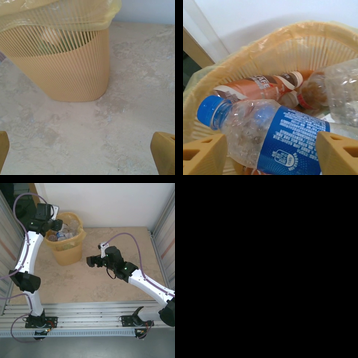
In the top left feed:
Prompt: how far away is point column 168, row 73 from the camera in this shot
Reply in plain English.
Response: The image puts point column 168, row 73 at a depth of 0.405 metres.

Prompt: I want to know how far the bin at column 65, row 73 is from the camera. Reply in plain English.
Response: Seen from the camera, the bin at column 65, row 73 lies at a depth of 0.296 metres.

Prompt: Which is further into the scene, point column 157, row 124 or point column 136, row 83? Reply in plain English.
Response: Depth comparison of point column 157, row 124 and point column 136, row 83: the farther is point column 136, row 83.

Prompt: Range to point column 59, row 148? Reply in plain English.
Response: The depth of point column 59, row 148 is 0.351 metres.

